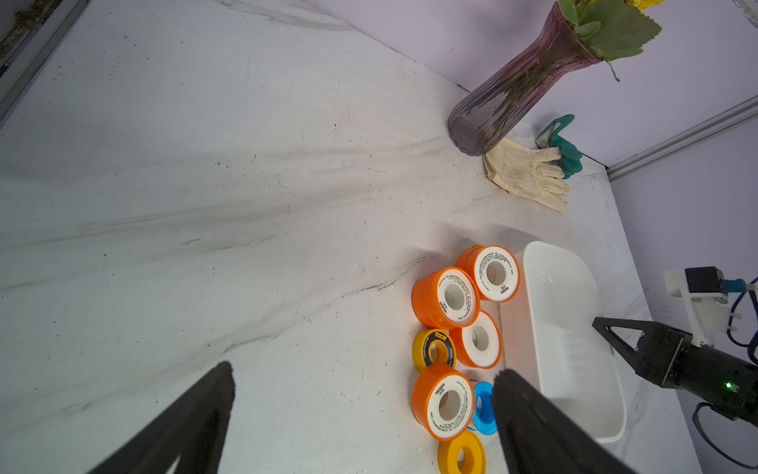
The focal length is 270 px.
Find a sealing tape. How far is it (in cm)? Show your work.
Pixel: (443, 390)
Opposite edges: (414, 385), (470, 420)
Span in the image = √((470 − 414)² + (420 − 385)²) = 66 px
Physical span ≈ 7.6 cm
Distance = focal length × physical span ÷ span in the image = 270 × 7.6 ÷ 66 = 31.1 cm
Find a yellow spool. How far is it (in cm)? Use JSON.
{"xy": [467, 441], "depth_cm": 31.5}
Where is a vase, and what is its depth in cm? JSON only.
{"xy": [490, 111], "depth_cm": 43.8}
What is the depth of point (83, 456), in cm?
19.7
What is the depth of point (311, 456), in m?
0.257
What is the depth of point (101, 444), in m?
0.203
